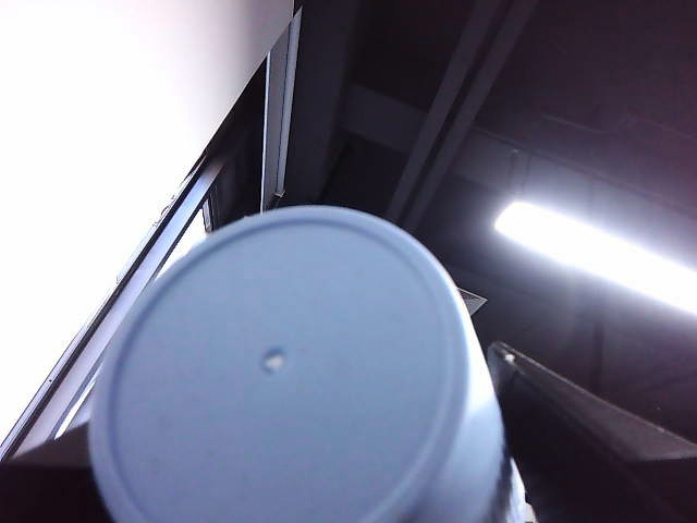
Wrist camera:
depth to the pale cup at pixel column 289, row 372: 8.0 centimeters
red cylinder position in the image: Not in view
